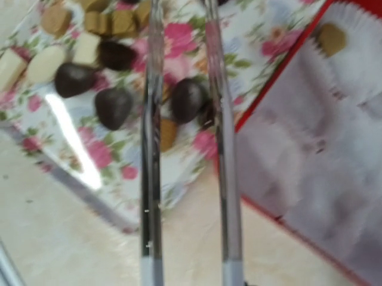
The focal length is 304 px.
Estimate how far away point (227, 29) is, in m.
0.249
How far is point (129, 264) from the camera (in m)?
0.247
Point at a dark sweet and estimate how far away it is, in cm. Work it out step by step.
Pixel: (188, 99)
Edge pixels: (174, 120), (196, 81)
Span in pixels = √((196 − 174)² + (120 − 81)²) = 45 px
Physical span ≈ 3.3 cm
Depth = focal length × physical span / span in pixels = 304 × 3.3 / 45 = 22.3 cm
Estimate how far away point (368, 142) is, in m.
0.225
